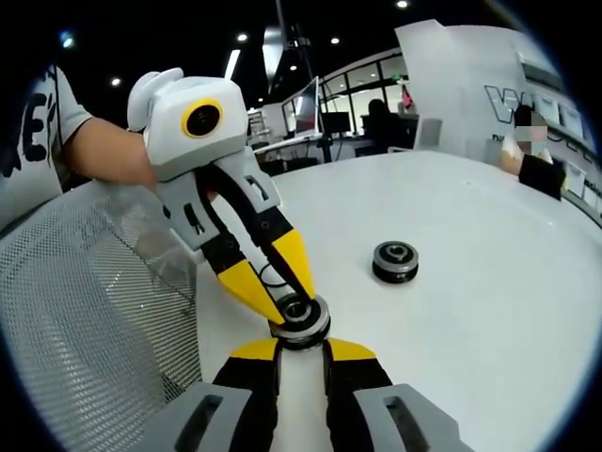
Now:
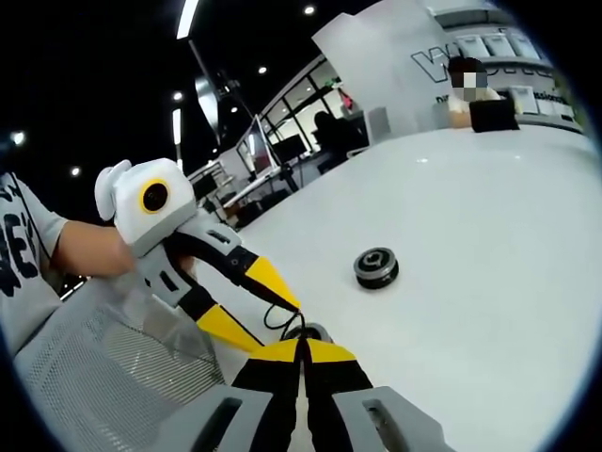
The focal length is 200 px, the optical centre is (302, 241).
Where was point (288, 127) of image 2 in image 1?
[340, 102]
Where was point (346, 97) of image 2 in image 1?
[407, 96]
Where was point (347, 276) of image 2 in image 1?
[363, 261]
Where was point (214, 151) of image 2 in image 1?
[260, 100]
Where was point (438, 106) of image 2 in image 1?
[492, 143]
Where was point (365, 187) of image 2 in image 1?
[400, 184]
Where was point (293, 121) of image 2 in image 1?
[347, 99]
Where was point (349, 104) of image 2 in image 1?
[408, 103]
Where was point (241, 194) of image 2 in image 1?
[274, 145]
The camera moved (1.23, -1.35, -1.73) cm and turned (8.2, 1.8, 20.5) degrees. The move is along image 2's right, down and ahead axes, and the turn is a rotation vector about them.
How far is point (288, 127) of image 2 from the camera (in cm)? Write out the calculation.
Match in image 1: (340, 102)
Lens distortion: too large to triangulate
Estimated depth ~ 374.8 cm
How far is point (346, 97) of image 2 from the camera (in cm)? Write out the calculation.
Match in image 1: (407, 96)
Lens distortion: too large to triangulate
Estimated depth ~ 200.9 cm
